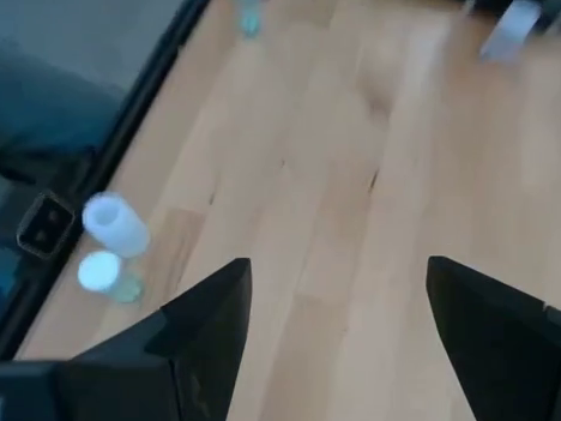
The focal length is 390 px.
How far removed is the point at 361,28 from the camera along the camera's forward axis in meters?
0.455

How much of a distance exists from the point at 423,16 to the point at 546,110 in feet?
0.603

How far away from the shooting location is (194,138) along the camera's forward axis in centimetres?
39.5

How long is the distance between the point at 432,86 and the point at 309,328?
293 mm

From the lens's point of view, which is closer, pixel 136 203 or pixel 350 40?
pixel 136 203

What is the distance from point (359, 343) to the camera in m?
0.314

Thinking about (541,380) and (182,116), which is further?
(182,116)

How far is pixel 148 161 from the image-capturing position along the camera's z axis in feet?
1.263

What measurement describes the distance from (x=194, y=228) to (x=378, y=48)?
292 mm

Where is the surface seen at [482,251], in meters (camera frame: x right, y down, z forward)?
(0.186, 0.038, 0.344)

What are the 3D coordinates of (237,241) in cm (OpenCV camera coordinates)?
(-3.7, 2.8, 35.0)

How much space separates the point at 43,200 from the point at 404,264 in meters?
0.297

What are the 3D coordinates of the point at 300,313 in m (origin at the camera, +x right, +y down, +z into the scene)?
(0.017, 0.086, 0.325)

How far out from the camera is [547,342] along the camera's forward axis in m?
0.060

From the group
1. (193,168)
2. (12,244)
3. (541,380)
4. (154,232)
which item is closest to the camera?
(541,380)

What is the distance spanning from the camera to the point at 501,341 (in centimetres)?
7.2

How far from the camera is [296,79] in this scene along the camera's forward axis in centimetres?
42.4

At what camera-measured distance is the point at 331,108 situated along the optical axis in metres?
0.408

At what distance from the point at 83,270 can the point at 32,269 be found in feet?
0.272

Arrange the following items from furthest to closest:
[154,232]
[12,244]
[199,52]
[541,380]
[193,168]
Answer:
1. [199,52]
2. [193,168]
3. [154,232]
4. [12,244]
5. [541,380]

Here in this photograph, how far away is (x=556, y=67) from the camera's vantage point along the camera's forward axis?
43.3cm

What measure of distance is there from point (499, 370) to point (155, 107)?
15.87 inches
